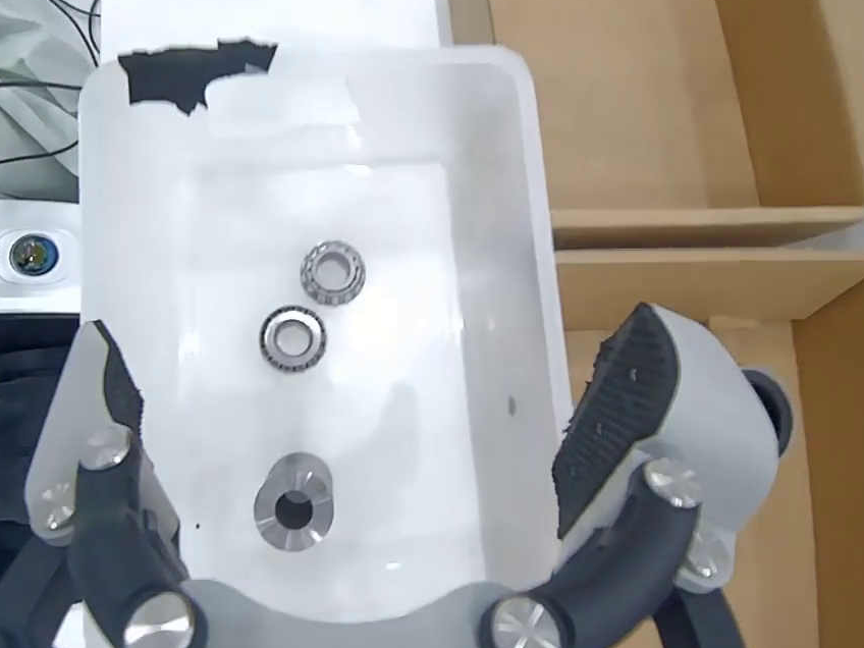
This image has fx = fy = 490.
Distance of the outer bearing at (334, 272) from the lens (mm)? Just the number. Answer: 292
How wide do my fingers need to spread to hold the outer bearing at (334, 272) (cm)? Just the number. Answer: 3.7
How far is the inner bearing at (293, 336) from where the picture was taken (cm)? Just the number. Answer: 28.9
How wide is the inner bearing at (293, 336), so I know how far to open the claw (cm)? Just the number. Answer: 3.6
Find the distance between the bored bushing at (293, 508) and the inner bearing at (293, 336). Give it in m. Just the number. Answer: 0.098
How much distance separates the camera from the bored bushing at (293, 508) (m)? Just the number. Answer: 0.230
